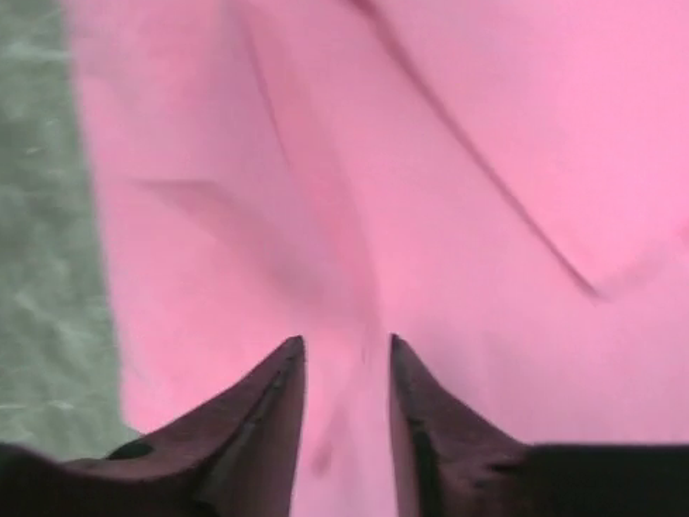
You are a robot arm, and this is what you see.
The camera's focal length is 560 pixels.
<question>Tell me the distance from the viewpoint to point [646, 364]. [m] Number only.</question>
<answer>0.216</answer>
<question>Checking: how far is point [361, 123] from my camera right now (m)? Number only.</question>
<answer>0.236</answer>
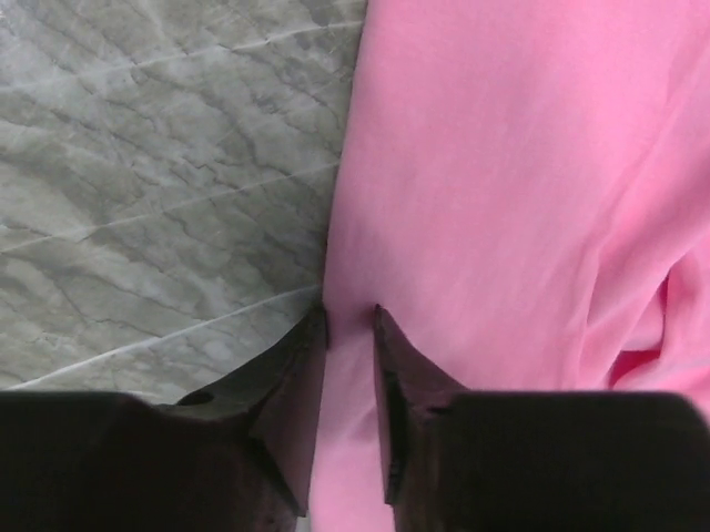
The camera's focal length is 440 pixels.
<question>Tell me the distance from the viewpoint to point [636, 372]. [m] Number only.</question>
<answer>0.202</answer>
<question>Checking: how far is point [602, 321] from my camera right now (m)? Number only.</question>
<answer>0.178</answer>
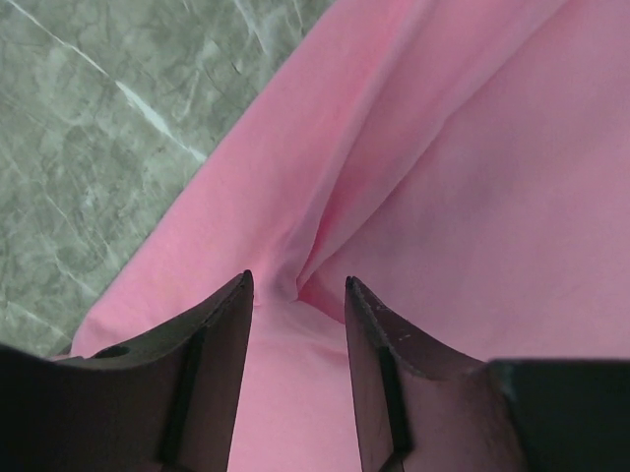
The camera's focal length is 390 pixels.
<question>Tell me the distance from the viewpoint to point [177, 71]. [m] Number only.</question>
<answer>0.166</answer>
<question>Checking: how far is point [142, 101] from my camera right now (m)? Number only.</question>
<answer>0.171</answer>
